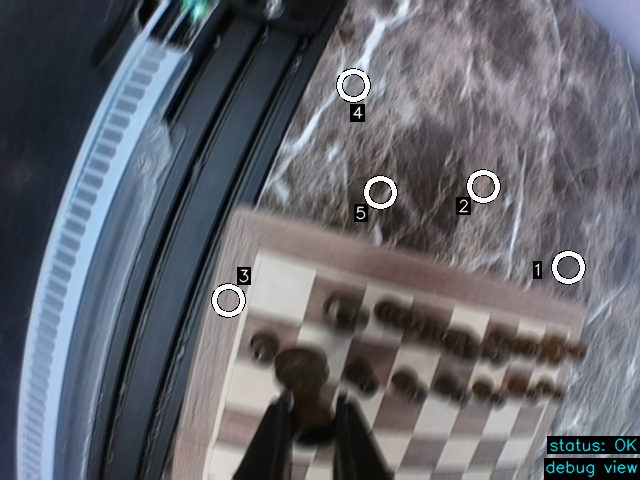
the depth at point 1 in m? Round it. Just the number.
0.25
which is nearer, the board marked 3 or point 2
board marked 3
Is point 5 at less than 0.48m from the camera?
Yes.
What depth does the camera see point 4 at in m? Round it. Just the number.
0.22
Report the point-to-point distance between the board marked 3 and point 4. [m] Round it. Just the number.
0.16
